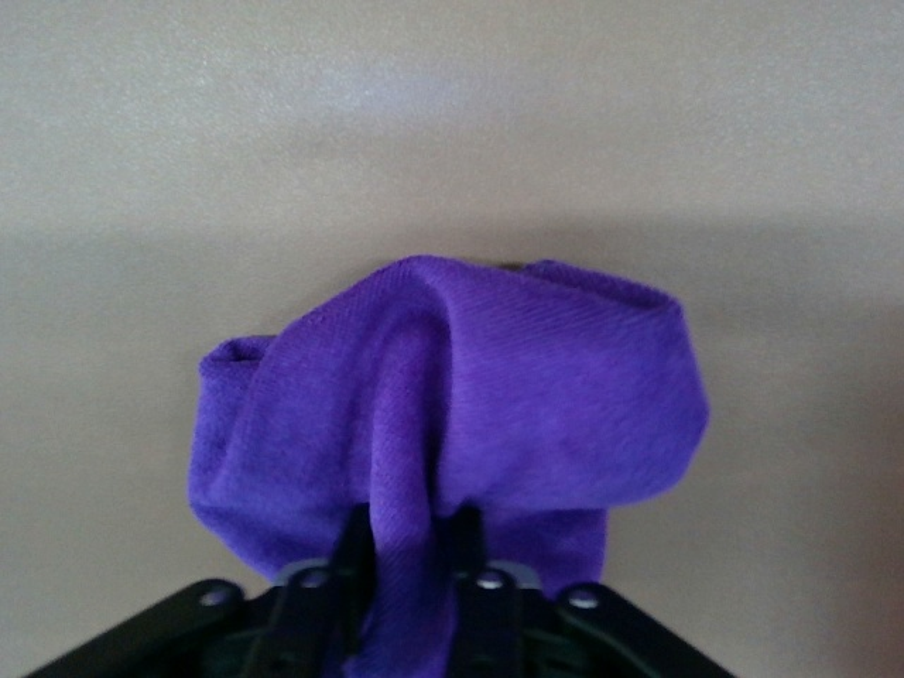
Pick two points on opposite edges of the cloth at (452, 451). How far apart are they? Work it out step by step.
True size ≈ 12.6 cm
Endpoints: (237, 553), (688, 341)
Apparent size = sqrt((688 - 237)^2 + (553 - 341)^2) = 498 px
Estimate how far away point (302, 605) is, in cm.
10.6
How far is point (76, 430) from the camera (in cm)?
17.0
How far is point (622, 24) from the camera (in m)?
0.133
